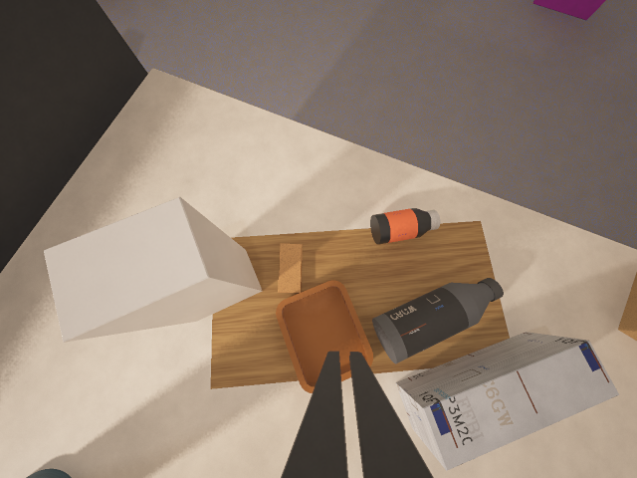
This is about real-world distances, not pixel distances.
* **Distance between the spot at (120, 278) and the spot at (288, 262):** 21.4 centimetres
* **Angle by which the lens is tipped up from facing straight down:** 14 degrees
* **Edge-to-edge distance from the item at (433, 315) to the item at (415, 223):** 7.5 centimetres
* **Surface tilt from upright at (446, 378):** 0 degrees
